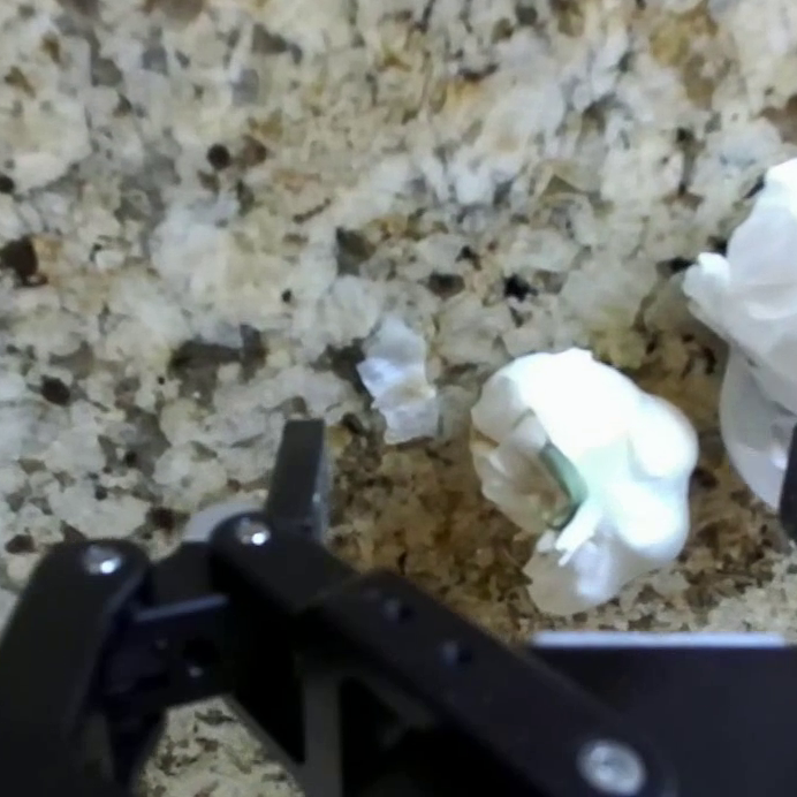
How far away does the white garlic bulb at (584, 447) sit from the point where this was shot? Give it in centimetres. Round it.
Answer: About 15 centimetres from the camera.
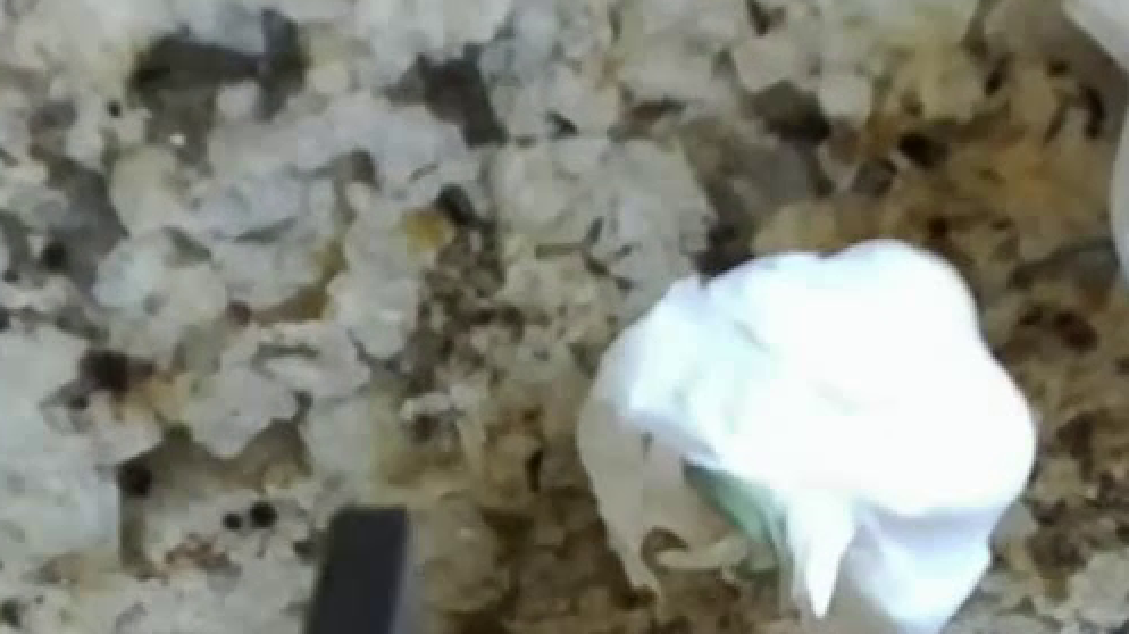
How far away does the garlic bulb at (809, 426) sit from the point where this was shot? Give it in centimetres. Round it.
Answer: About 18 centimetres from the camera.
